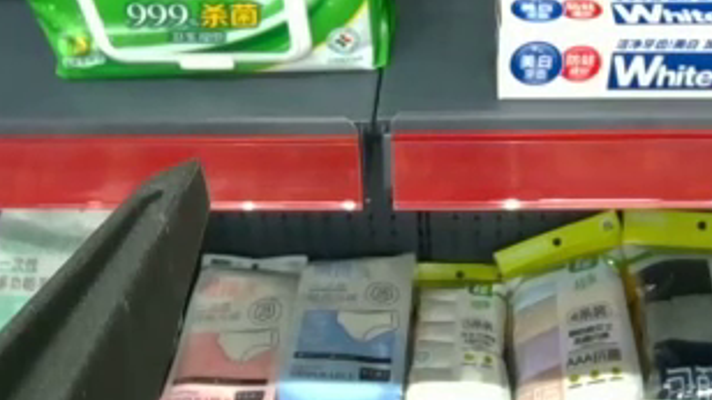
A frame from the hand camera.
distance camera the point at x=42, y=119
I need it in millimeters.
roughly 414 mm

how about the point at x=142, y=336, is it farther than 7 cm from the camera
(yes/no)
yes

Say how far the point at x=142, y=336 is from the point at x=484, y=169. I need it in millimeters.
roughly 286 mm

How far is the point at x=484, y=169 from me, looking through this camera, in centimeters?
roughly 37.4 cm

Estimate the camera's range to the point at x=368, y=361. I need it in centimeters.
roughly 73.5 cm

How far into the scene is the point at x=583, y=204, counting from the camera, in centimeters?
roughly 37.1 cm

